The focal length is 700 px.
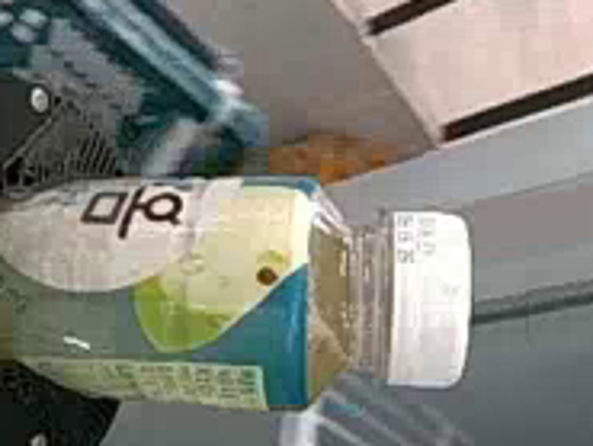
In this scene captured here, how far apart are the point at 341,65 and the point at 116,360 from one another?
1.122 metres

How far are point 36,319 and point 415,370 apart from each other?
8.2cm

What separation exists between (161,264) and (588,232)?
0.742 ft

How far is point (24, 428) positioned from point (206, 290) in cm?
5.3

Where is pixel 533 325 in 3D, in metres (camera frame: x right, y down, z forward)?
(0.133, 0.057, 0.378)

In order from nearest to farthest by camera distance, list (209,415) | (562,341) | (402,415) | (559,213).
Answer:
1. (559,213)
2. (562,341)
3. (402,415)
4. (209,415)

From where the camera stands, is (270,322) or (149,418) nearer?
(270,322)

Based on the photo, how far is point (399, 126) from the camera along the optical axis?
1319 mm

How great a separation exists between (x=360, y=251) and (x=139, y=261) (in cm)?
4.7

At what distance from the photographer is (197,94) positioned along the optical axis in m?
0.244

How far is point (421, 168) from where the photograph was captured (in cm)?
33.8

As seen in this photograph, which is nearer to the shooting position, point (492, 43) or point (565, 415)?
point (565, 415)

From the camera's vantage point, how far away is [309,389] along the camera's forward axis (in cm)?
14.4

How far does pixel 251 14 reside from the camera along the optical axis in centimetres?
116.5

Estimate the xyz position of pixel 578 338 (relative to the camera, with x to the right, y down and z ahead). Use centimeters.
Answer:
(16.1, 6.6, 38.4)

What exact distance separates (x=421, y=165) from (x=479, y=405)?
22.3 cm

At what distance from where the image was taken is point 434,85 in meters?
1.412

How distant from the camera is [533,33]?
7.857ft

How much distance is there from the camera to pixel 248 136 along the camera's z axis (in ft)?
0.818

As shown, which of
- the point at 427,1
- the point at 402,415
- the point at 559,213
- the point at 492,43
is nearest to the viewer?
the point at 559,213

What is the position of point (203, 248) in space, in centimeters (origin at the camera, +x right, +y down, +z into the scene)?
(-1.9, 0.6, 14.6)

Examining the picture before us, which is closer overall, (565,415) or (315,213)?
(315,213)

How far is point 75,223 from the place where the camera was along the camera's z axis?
15.2cm
